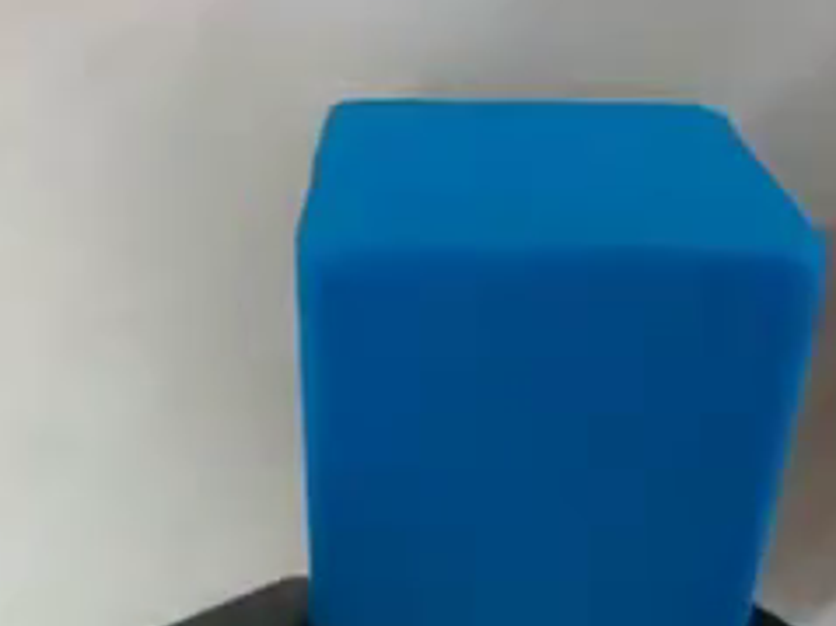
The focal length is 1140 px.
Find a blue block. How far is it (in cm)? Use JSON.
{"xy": [561, 253], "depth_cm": 6.7}
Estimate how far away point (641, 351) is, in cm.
7.0
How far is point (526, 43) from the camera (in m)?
0.099
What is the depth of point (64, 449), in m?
0.125
